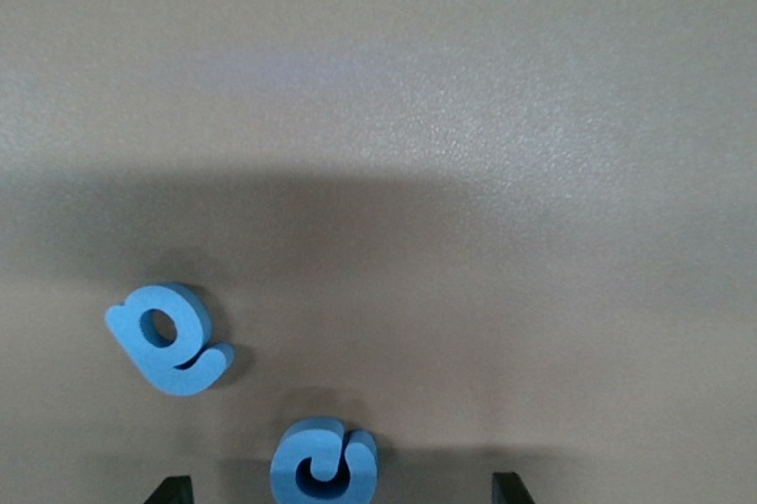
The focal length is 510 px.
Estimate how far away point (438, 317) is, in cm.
14.4
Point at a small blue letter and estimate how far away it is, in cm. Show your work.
Pixel: (324, 471)
Edges: (270, 471), (376, 471)
Span in pixels = 376 - 270 = 106 px
Actual span ≈ 3.1 cm
Distance = focal length * actual span / span in pixels = 510 * 3.1 / 106 = 14.9 cm
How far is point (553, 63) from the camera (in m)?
0.129
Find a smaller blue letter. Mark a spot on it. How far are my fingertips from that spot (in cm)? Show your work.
Where the fingertips would meet: pixel (344, 482), depth ≈ 16.4 cm
Smaller blue letter: pixel (181, 367), depth ≈ 14.4 cm
Forward = object depth - fingertip depth = 14.4 - 16.4 = -2.0 cm
Right of the fingertips ≈ -4.5 cm
Down from the fingertips ≈ -4.0 cm
Distance = sqrt(forward^2 + right^2 + down^2) = sqrt((-2.0)^2 + (-4.5)^2 + (-4.0)^2) = 6.3 cm
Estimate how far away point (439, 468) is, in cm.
15.4
